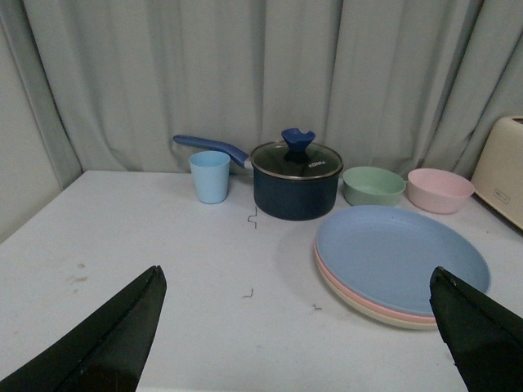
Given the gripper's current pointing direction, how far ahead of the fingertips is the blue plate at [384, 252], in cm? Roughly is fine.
31 centimetres
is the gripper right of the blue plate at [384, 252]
no
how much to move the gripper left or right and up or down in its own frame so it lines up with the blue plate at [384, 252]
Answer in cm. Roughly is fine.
right by 18 centimetres, down by 24 centimetres
